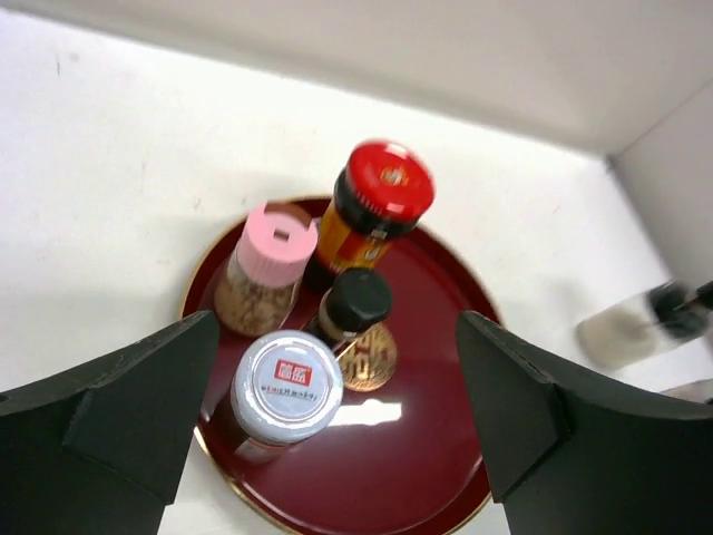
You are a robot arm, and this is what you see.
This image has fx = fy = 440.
Query: At what distance from the camera does the red tray located at (404,474) appear?
Result: 33.9 centimetres
Query: At what distance from the camera does the jar located at (259,283) appear?
Result: 28.4 centimetres
Query: At what distance from the camera does the pink cap located at (279,240) appear?
Result: 27.0 centimetres
Query: How wide should I open the fingers to get around the pink cap located at (279,240)?
Result: 4.3 centimetres
Query: What is the distance between the jar located at (259,283) and the pink cap located at (279,240), measured point to point?
Result: 3.5 centimetres
